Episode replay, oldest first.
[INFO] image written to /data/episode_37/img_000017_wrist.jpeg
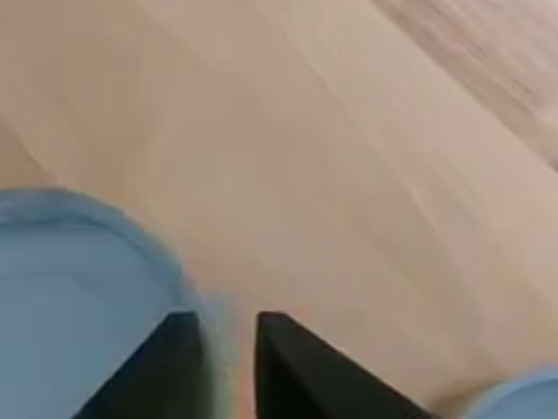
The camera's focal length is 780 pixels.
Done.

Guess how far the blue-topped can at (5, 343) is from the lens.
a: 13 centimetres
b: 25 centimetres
a
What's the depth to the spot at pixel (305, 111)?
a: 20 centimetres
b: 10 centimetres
a
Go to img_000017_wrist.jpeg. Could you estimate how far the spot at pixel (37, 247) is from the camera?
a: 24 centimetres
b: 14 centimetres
b
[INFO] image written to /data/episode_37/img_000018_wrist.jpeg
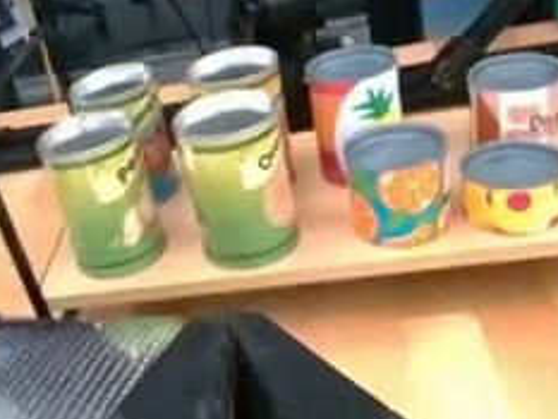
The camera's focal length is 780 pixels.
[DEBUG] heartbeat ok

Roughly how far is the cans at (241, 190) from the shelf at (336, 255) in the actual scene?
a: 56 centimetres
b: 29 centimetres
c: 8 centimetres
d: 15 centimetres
c
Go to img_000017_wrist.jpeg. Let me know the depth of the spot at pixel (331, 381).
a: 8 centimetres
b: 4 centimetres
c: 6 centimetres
a
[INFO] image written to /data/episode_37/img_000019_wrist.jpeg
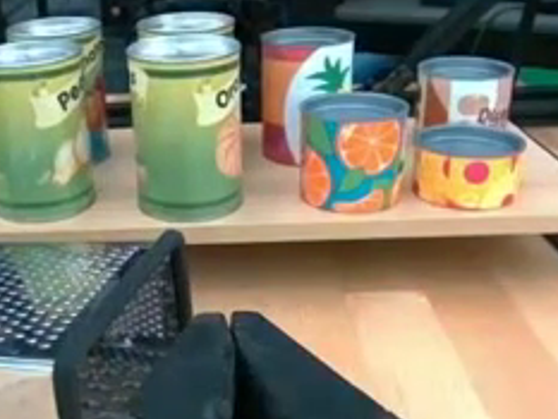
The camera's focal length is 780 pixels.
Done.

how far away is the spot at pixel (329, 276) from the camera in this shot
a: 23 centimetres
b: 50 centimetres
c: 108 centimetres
b
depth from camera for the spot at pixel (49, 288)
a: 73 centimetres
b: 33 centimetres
b
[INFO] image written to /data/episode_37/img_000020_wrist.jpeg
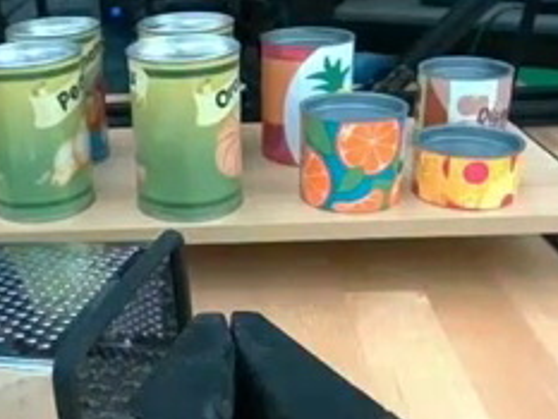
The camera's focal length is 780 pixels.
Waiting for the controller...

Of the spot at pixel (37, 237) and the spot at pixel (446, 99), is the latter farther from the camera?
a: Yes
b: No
a
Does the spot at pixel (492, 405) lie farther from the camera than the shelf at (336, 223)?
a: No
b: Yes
a
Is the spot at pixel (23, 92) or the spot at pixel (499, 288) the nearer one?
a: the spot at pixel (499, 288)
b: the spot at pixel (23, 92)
b
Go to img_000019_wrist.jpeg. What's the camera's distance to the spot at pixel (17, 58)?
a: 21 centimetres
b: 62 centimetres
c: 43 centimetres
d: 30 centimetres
c
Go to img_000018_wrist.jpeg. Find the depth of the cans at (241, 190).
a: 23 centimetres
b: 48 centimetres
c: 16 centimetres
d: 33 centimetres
b
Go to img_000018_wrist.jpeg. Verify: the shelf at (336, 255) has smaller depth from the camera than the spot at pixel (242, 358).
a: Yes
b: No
b
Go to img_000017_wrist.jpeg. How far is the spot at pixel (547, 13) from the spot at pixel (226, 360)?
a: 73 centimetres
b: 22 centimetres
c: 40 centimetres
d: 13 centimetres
d
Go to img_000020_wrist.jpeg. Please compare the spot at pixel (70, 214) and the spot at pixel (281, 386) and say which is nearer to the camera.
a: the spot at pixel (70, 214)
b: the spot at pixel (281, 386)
b
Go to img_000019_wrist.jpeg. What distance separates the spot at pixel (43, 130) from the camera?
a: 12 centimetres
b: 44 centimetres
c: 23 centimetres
b
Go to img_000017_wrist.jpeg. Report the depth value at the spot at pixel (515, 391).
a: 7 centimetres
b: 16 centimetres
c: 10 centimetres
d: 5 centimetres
b
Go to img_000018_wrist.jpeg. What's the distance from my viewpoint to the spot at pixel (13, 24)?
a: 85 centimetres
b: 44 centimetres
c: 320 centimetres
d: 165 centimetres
c
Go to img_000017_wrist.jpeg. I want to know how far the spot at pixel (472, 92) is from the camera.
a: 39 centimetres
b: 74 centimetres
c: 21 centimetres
c
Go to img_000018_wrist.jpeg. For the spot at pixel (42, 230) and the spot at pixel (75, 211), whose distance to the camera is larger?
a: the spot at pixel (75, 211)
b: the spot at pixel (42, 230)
b
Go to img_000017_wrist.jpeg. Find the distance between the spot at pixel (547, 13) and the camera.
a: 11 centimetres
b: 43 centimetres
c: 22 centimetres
c
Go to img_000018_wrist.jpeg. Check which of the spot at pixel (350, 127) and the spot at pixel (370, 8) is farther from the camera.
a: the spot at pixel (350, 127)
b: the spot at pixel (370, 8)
b
